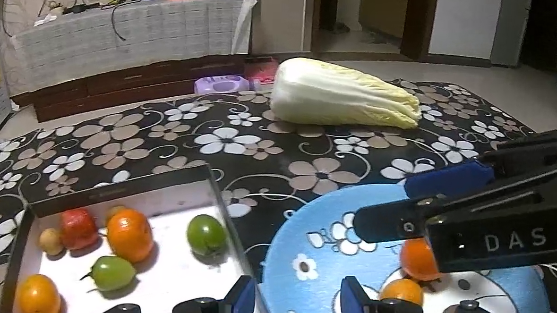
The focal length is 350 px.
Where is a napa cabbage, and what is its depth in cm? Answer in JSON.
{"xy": [342, 100], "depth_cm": 42.0}
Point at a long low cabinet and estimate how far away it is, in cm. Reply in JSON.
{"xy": [128, 34], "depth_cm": 136.9}
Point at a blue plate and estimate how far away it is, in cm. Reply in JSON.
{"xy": [299, 246], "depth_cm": 25.4}
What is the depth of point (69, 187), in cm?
32.9
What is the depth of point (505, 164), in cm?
17.1
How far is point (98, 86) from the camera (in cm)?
147.3
